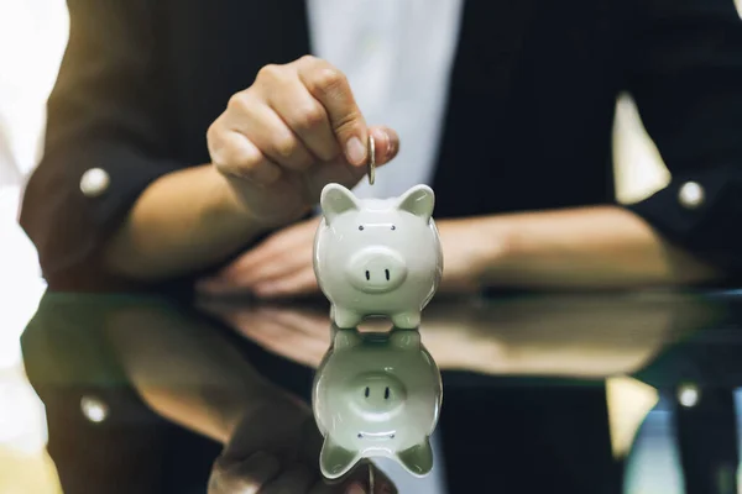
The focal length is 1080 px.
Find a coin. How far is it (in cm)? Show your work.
Pixel: (371, 159)
Edges: (370, 133), (372, 184)
Apparent size = sqrt((372 - 370)**2 + (184 - 133)**2) = 51 px
Actual size ~ 2.4 cm
Depth = focal length * actual size / apparent size = 1080 * 2.4 / 51 = 50.8 cm
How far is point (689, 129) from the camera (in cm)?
70.3
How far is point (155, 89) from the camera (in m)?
0.759
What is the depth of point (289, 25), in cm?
75.0
